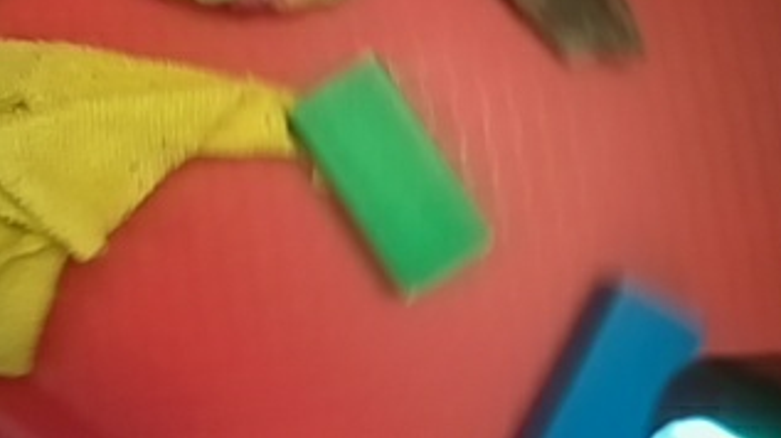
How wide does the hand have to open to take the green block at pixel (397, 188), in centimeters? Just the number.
2.8
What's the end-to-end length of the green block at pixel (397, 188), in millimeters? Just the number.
59
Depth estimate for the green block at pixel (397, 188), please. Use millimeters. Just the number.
210
